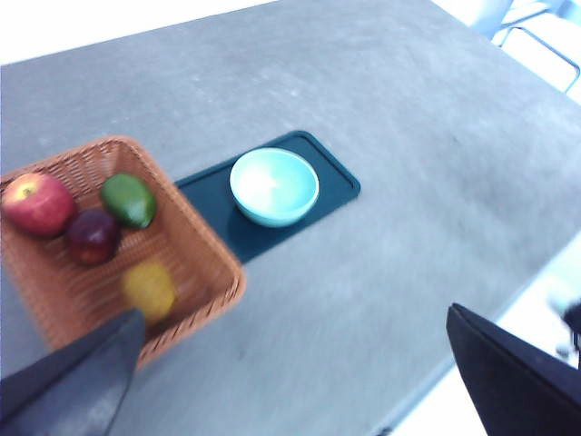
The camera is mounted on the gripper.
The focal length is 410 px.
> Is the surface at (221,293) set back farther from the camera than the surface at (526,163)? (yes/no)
No.
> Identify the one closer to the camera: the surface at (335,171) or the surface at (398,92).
surface at (335,171)
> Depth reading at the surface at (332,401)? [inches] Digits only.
18.2
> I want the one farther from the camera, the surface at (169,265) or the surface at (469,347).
surface at (169,265)
